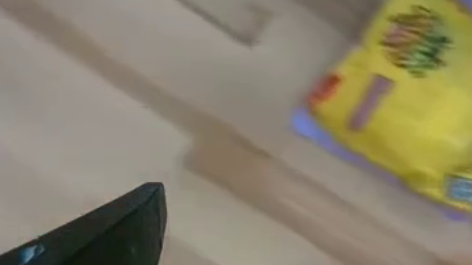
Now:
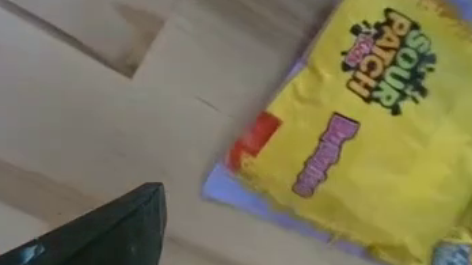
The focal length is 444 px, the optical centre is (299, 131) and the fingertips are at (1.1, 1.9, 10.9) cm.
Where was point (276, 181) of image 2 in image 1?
[337, 120]
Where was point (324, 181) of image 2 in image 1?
[370, 121]
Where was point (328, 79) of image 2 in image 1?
[373, 51]
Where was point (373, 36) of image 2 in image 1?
[406, 23]
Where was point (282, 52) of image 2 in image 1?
[346, 34]
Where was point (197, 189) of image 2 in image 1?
[286, 123]
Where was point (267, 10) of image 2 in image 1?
[340, 7]
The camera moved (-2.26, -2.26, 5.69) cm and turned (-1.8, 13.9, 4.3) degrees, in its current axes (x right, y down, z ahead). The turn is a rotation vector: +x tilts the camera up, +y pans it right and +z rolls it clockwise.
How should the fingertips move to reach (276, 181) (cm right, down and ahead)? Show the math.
Match in image 1: (337, 120)
Lens distortion: small
Without the rotation = (337, 120) rotated by (1.8, -13.9, -4.3) degrees = (227, 107)
Disparity in y = 107 − 181 = -74 px
Pixels from centre = 107 − 131 = -24 px
Depth = (focal length × move down − pixels from centre × move ahead) / disparity = (444 × (-2.26) − (-24) × 5.69) / (-74) = (-1003.44 − (-136.56)) / (-74) = -866.88 / (-74) = 11.7 cm
Right of the camera = (x − centre x) × depth / focal length = (276 − 299) × 11.7 / 444 = -0.6 cm
Down from the camera = (y − centre y) × depth / focal length = (181 − 131) × 11.7 / 444 = 1.3 cm
From the fingertips = (right, down, depth) − fingertips = (-0.6, 1.3, 11.7) − (1.1, 1.9, 10.9) = (-1.7, -0.6, 0.8) cm
If I closed now, would that point be between the fingertips? maybe
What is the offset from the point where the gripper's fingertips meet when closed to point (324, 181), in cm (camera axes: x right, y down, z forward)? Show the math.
Match in image 1: (370, 121)
Lens distortion: small
Without the rotation = (370, 121) rotated by (1.8, -13.9, -4.3) degrees = (260, 106)
Disparity in y = 106 − 181 = -75 px
Pixels from centre = 106 − 131 = -25 px
Depth = (focal length × move down − pixels from centre × move ahead) / disparity = (444 × (-2.26) − (-25) × 5.69) / (-75) = (-1003.44 − (-142.25)) / (-75) = -861.19 / (-75) = 11.5 cm
Right of the camera = (x − centre x) × depth / focal length = (324 − 299) × 11.5 / 444 = 0.6 cm
Down from the camera = (y − centre y) × depth / focal length = (181 − 131) × 11.5 / 444 = 1.3 cm
From the fingertips = (right, down, depth) − fingertips = (0.6, 1.3, 11.5) − (1.1, 1.9, 10.9) = (-0.5, -0.6, 0.6) cm
If I closed now, would that point be between the fingertips? maybe
